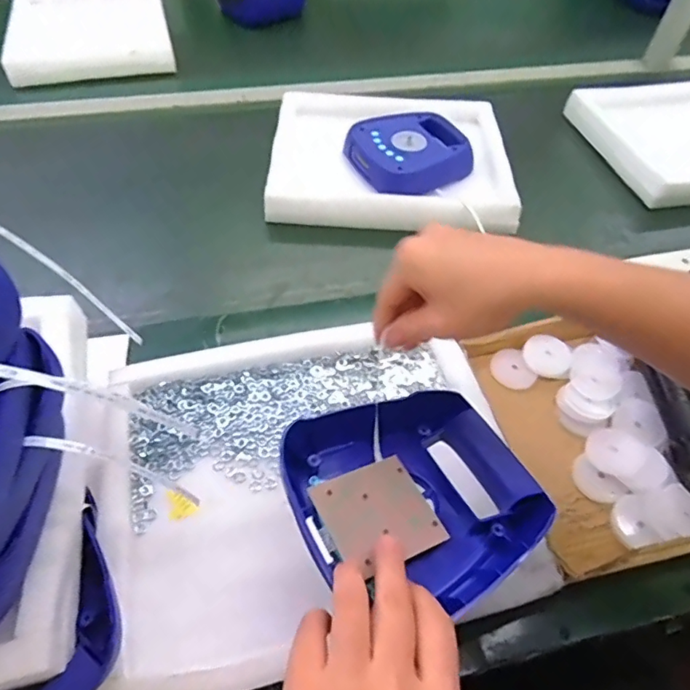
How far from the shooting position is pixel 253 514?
0.45m

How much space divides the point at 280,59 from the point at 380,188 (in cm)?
70.1

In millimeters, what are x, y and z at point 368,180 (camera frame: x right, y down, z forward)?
(34, -238, 750)

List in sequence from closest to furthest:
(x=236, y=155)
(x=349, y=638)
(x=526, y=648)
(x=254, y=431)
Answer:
(x=349, y=638), (x=526, y=648), (x=254, y=431), (x=236, y=155)

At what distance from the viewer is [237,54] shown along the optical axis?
1223mm

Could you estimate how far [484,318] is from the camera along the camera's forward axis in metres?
0.34

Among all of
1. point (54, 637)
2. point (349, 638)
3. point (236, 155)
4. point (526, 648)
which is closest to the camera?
point (349, 638)

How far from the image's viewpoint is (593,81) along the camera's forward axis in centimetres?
97.7

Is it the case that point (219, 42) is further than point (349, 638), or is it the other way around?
point (219, 42)

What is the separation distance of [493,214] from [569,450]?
343mm

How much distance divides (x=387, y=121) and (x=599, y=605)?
0.67 meters

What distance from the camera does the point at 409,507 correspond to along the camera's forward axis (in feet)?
1.27

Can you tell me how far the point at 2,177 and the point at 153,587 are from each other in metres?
0.72

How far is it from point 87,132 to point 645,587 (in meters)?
0.95

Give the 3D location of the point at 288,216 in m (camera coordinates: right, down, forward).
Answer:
(-0.078, -0.178, 0.717)

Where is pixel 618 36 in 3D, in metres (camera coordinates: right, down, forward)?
(0.624, -0.706, 1.183)

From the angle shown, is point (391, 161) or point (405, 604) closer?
point (405, 604)

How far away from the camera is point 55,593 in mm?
334

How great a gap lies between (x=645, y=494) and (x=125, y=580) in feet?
1.50

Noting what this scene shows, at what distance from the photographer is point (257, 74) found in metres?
1.25

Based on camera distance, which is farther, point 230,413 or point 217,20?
point 217,20

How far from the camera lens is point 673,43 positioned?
0.99 metres

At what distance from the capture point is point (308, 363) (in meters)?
0.55
